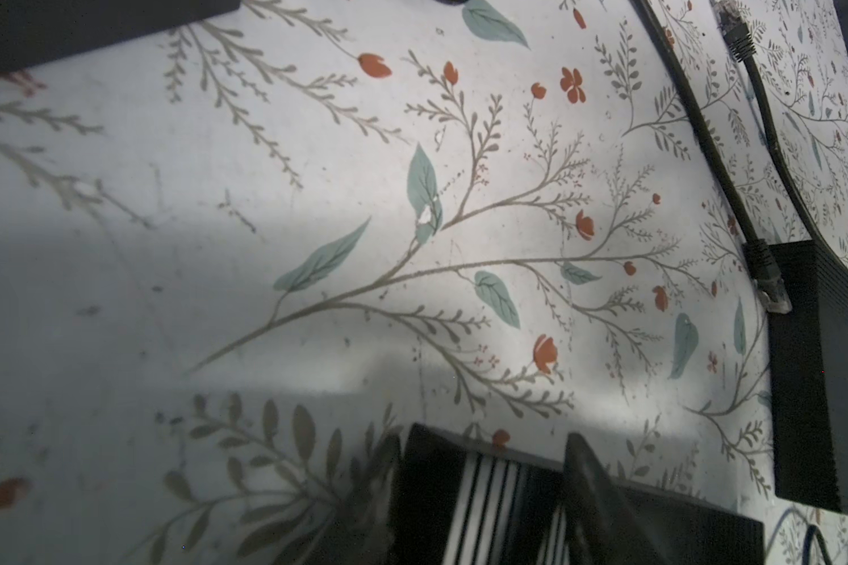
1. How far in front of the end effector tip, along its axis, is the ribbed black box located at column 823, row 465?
6 cm.
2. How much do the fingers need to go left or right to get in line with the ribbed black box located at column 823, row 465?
Right by 18 cm.
